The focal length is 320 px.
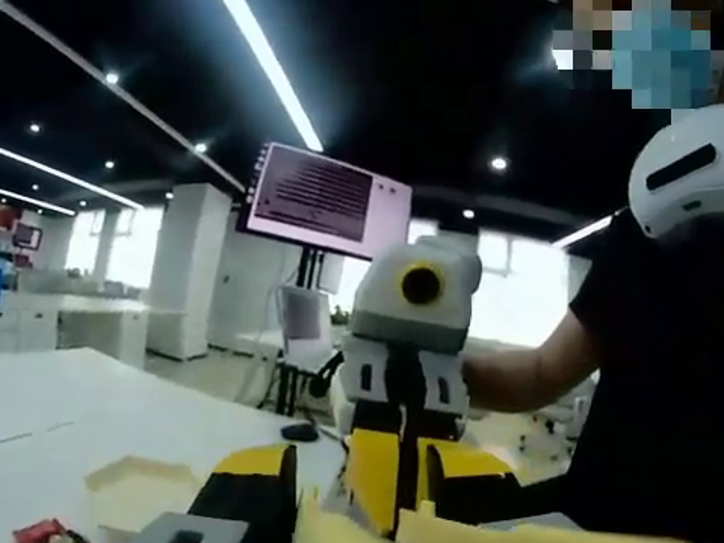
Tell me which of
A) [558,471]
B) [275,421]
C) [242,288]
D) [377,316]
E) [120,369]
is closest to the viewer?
[377,316]

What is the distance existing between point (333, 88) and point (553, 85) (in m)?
1.837

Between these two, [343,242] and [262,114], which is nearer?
[343,242]

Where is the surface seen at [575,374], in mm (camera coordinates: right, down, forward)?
(283, 127, 336)

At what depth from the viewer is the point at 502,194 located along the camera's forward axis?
3826mm

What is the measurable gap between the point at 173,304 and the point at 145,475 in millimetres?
4074

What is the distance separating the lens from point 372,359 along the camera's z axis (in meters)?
0.178

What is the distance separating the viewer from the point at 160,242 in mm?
3968

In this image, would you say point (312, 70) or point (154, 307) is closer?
point (312, 70)

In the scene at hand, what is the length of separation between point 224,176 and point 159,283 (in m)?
1.750

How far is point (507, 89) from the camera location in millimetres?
2108

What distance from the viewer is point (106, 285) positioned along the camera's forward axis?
349.2 centimetres

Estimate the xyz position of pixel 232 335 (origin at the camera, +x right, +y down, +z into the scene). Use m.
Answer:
(-2.067, 0.968, 4.694)

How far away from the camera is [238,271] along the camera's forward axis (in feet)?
15.994

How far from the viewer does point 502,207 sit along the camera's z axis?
403.3 cm

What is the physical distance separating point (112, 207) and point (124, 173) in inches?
51.19

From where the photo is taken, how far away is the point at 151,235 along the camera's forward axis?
176.96 inches

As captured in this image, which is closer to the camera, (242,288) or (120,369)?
(120,369)

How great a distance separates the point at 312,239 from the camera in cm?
100.4

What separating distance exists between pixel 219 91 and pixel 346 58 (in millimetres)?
1281

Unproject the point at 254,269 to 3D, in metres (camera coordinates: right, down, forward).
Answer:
(-1.694, -0.048, 4.859)

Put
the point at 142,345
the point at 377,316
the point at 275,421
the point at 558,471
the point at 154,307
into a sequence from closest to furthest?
the point at 377,316 → the point at 275,421 → the point at 558,471 → the point at 142,345 → the point at 154,307

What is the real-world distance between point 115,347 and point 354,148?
10.600ft
